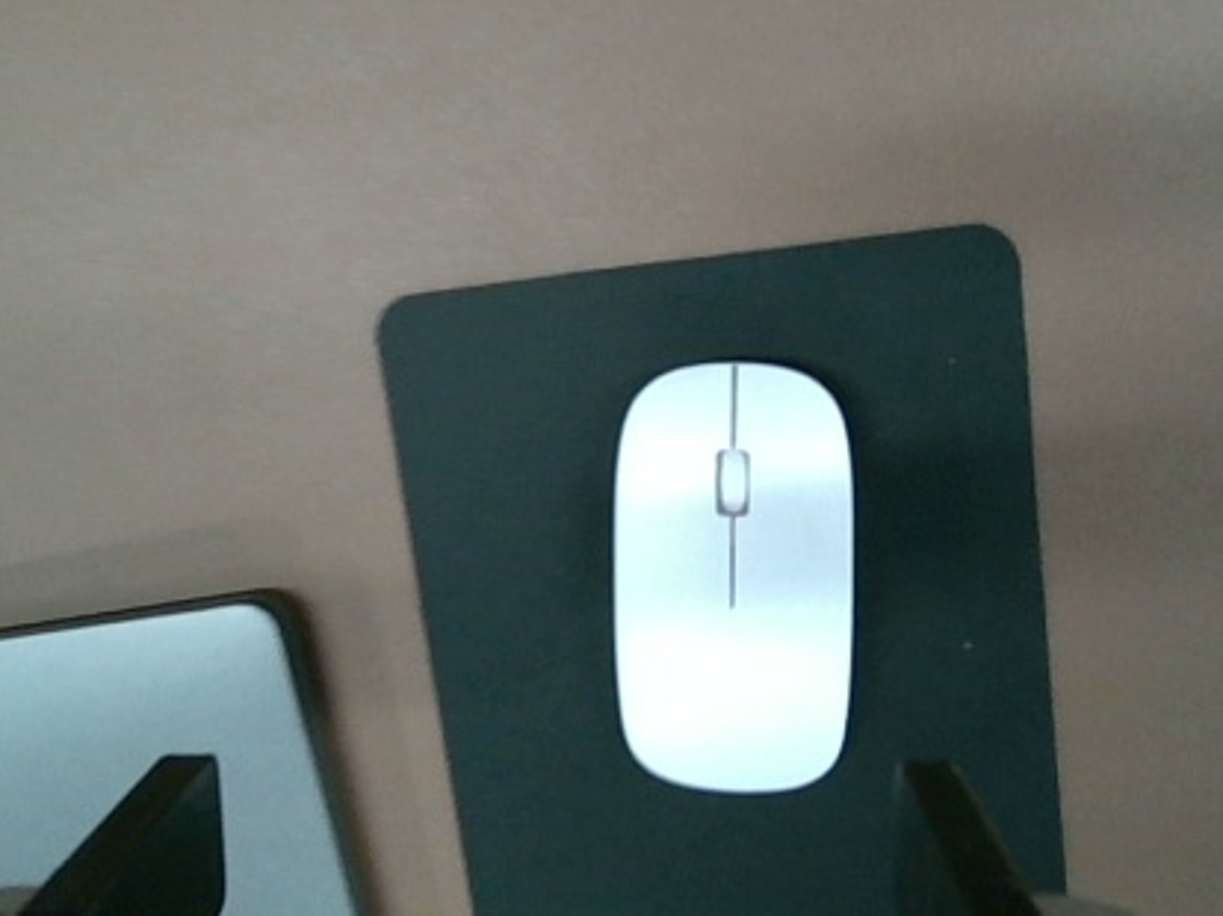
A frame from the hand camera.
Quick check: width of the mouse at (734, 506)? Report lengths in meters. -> 0.059 meters wide.
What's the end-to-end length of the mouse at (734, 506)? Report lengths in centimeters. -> Maybe 11.2 centimeters.
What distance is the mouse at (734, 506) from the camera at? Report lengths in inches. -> It's 11.1 inches away.
